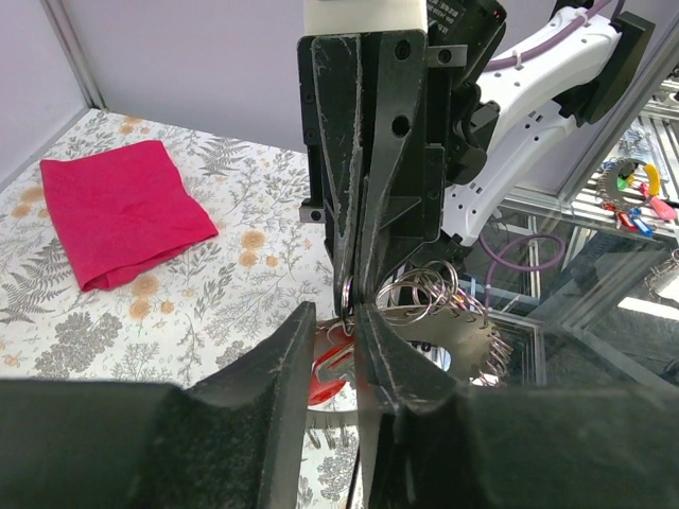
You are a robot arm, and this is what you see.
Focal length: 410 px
Input: Estimate the distance that separates the spot at (658, 150) and the spot at (346, 79). Measure in m.
Output: ~1.075 m
Input: Let me know the depth of the spot at (661, 160). Measure in m.
Output: ~0.926 m
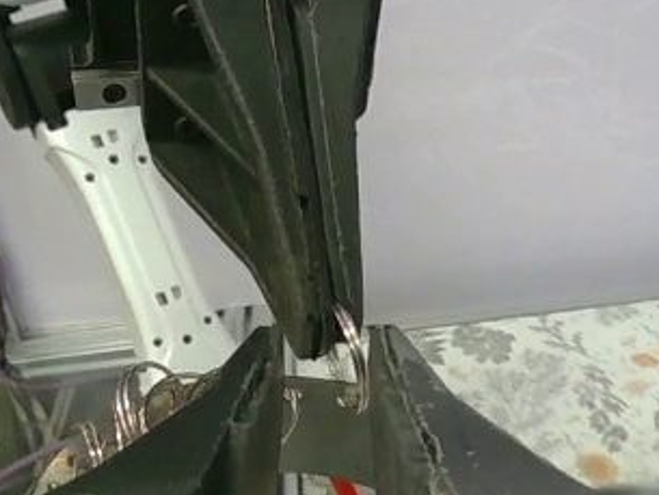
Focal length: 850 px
Input: Estimate the distance that separates the spot at (191, 277) and the spot at (316, 442). Measure in m.
Output: ~0.379 m
Input: Let me know the depth of the spot at (590, 210). Measure in m.
Output: ~0.853 m
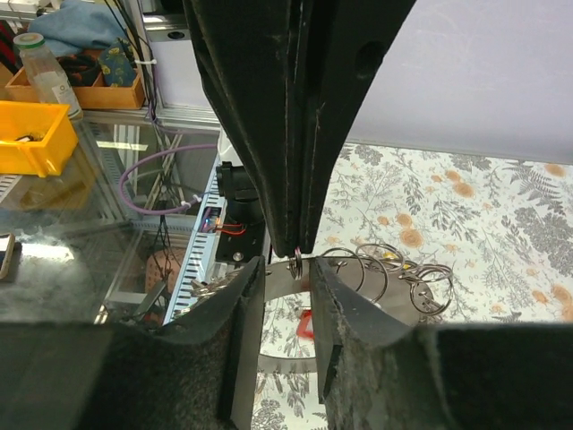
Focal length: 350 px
Input: Estimate the distance that separates the spot at (358, 247) and the spot at (99, 253). Measure in m.
Output: ~0.407 m
Input: Let me know the depth of the spot at (184, 138). Measure in m.
Output: ~0.739 m
